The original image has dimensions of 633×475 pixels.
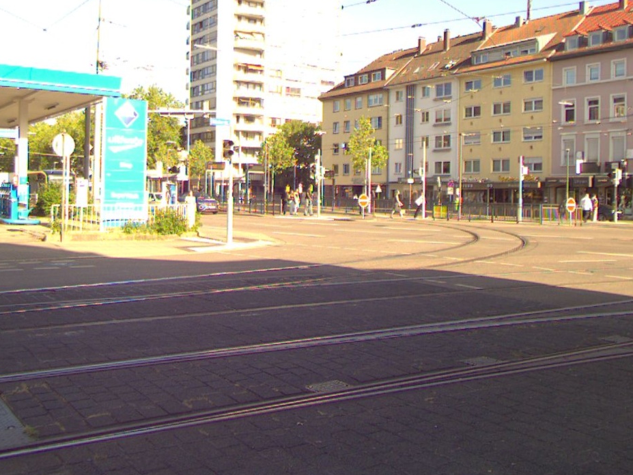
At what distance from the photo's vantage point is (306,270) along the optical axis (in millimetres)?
11393

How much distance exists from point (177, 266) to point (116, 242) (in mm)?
5526

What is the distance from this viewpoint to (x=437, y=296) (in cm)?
908

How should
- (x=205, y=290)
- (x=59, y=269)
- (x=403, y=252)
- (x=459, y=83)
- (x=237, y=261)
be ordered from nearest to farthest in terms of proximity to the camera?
1. (x=205, y=290)
2. (x=59, y=269)
3. (x=237, y=261)
4. (x=403, y=252)
5. (x=459, y=83)

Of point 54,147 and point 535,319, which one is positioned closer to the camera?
point 535,319

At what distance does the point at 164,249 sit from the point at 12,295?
795cm

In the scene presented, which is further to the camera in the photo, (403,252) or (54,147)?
(54,147)

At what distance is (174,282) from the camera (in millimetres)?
9387

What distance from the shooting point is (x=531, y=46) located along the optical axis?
67.9 meters

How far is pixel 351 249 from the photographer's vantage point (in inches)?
621

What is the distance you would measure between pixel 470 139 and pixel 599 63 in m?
14.7

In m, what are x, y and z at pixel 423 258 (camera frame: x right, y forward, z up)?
(2.08, 13.97, -0.39)

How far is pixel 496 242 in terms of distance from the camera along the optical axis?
19.1 m

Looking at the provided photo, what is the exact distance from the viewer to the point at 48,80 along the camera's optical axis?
2155 centimetres

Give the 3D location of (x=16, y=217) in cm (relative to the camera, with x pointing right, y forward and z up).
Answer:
(-1112, 2366, 66)

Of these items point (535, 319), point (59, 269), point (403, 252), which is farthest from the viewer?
point (403, 252)

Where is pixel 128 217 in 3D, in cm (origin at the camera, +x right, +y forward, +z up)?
(-531, 1844, 51)

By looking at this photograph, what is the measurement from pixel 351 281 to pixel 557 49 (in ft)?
200

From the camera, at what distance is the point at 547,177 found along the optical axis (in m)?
66.7

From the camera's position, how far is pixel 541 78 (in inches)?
2640

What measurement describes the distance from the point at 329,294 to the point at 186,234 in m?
11.1

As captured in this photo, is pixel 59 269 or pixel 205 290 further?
pixel 59 269

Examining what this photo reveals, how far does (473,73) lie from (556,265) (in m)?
63.1
